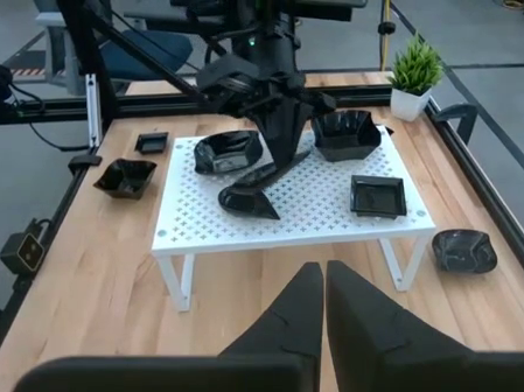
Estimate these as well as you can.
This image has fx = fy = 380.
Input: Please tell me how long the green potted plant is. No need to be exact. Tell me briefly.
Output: Somewhere around 151 mm.
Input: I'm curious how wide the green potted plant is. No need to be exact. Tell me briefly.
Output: Around 85 mm, I'd say.
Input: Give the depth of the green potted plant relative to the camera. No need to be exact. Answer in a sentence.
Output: The camera is 758 mm from the green potted plant.
